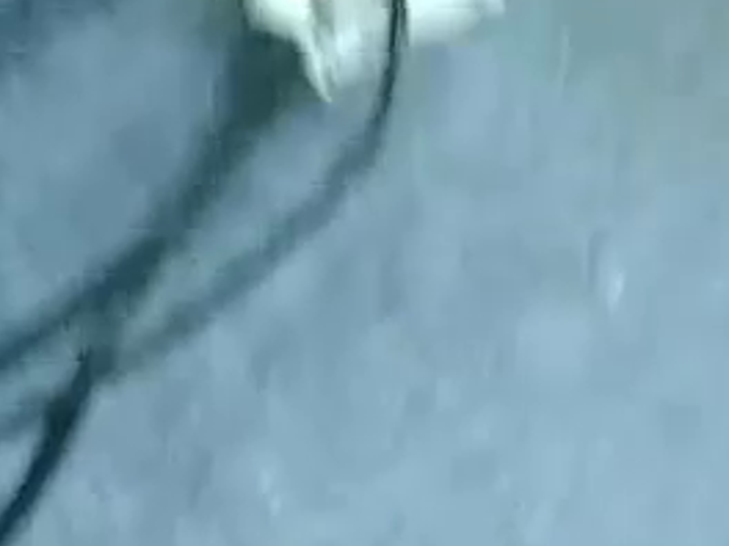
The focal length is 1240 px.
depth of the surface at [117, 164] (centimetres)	24.8
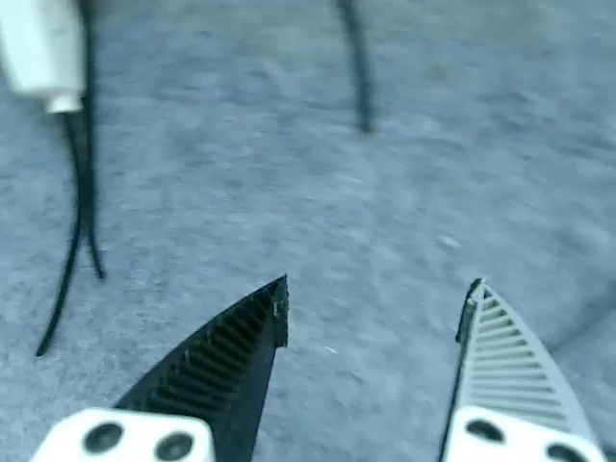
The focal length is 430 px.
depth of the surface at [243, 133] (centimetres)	19.4
